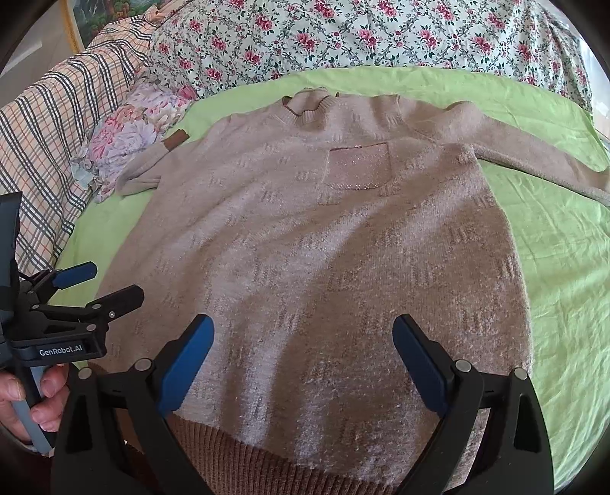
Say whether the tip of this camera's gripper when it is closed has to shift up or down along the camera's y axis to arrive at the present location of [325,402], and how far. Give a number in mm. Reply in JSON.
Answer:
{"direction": "down", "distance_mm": 53}

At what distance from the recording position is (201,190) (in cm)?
30.3

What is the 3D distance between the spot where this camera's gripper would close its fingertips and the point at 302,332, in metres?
0.035

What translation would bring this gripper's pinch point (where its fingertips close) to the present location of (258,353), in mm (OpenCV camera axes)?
(-32, 36, 23)

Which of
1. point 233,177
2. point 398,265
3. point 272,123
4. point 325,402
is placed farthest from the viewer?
point 272,123

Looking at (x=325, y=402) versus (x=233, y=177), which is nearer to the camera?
(x=325, y=402)

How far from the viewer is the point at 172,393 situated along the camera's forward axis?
6.1cm

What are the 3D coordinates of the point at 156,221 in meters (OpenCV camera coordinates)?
(-0.208, -0.043, 0.286)

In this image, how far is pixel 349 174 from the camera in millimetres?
256

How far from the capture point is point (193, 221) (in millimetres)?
268

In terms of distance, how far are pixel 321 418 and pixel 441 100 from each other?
1.596 ft

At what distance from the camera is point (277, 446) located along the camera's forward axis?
10.8 centimetres

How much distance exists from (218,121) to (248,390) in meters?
0.493

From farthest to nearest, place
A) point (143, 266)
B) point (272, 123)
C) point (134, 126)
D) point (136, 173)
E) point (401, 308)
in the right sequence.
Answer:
point (134, 126)
point (136, 173)
point (272, 123)
point (143, 266)
point (401, 308)

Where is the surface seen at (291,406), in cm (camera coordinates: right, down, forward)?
(-0.7, 9.8, 12.4)

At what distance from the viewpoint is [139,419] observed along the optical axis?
0.039m

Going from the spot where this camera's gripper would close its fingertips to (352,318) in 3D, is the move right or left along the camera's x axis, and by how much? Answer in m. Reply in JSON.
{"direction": "right", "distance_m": 0.032}

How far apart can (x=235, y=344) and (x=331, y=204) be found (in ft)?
0.528

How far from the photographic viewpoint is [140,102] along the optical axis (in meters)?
0.484

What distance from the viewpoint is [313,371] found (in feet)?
0.440

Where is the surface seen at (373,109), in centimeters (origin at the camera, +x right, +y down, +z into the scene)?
(11.9, -23.6, 32.7)

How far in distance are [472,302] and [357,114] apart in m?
0.322

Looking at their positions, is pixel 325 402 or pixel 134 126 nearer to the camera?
pixel 325 402

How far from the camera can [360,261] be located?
17.7cm

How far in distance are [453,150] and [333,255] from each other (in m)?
0.190

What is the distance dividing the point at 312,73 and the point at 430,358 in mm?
587

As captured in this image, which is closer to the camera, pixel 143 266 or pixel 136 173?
pixel 143 266
